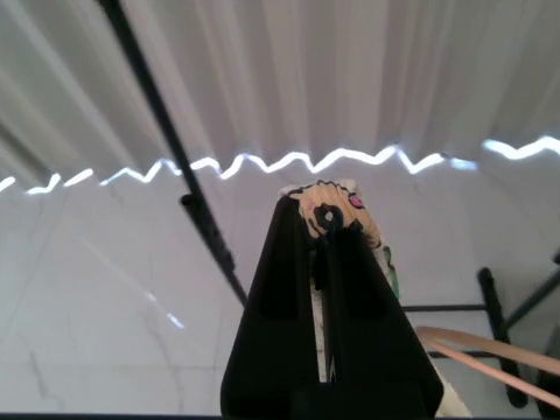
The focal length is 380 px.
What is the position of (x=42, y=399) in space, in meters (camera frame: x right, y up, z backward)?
(-0.767, -0.612, -1.200)

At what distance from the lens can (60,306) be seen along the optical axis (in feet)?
4.471

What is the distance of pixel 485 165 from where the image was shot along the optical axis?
1443 millimetres

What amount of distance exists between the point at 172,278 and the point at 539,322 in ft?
3.917

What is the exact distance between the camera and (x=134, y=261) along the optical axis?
141.3 cm

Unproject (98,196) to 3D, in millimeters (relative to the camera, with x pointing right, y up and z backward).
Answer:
(-759, 56, -1564)

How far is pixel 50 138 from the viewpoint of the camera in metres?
1.419

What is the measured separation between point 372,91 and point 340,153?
321 millimetres

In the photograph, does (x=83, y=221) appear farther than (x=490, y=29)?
Yes

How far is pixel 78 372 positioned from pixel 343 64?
1307mm

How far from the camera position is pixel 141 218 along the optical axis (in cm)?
149.6

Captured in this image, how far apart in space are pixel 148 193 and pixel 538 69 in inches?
56.42

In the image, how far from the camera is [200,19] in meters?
1.073

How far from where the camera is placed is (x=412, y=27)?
3.477 feet

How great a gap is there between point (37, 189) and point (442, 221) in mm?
1647

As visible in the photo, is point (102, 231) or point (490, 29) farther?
point (102, 231)

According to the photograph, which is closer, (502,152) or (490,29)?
(490,29)

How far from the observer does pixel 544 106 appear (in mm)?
1313

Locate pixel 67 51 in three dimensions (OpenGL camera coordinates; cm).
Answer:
(-63.8, 47.3, -111.8)

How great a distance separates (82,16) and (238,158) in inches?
29.07

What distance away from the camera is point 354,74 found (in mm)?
1194
